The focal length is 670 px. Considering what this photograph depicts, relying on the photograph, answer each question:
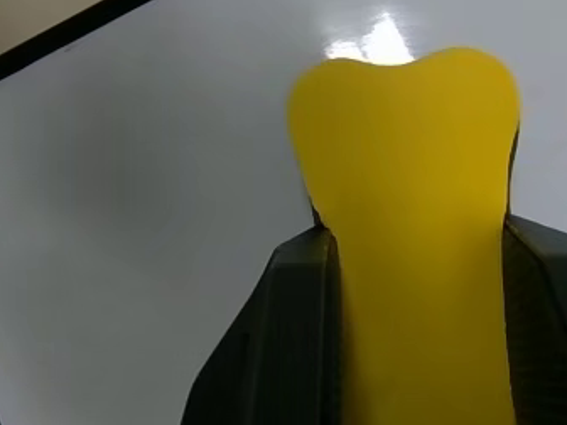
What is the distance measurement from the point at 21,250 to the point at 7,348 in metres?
0.02

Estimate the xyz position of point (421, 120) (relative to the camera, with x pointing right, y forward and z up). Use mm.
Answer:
(21, 99, 14)

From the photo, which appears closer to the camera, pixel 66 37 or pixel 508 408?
pixel 508 408

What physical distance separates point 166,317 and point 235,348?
0.05 m

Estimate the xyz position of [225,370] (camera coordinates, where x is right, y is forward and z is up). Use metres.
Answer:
(-0.006, 0.071, -0.016)

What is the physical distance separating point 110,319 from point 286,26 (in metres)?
0.06

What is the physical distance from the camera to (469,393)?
90mm

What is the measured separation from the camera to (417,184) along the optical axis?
0.10m

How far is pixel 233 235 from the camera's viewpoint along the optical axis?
118mm

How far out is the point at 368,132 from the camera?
9.9cm

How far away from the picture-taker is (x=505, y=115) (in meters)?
0.10

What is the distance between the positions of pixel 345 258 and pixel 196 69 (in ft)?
0.16

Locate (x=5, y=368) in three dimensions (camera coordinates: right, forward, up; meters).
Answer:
(-0.047, 0.119, -0.026)

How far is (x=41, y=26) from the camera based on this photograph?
13.7cm

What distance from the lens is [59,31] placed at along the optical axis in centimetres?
12.9

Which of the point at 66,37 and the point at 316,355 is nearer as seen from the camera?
the point at 316,355

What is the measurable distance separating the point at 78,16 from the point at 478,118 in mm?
78

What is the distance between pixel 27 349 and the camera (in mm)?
119

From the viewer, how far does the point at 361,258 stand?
9.6 cm

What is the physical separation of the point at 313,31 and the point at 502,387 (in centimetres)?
7.0
